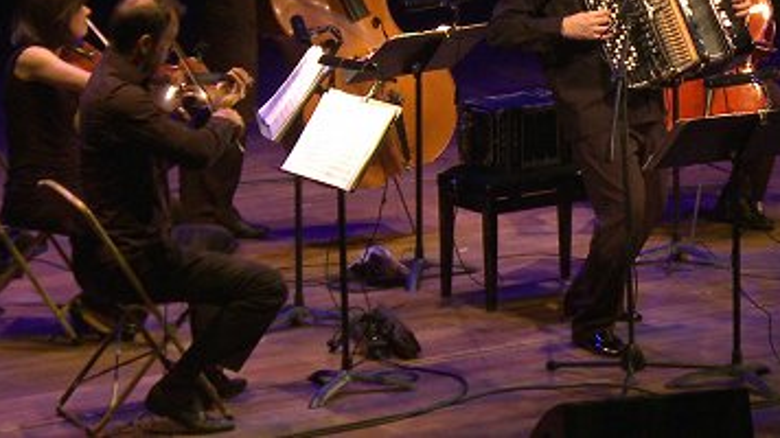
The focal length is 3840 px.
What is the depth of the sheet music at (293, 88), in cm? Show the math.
Edges: (324, 47), (262, 136)
Actual size ≈ 38.4 cm
Apparent size = sqrt((324 - 262)^2 + (136 - 47)^2) = 108 px
Depth = focal length * actual size / apparent size = 3840 * 38.4 / 108 = 1365.3 cm
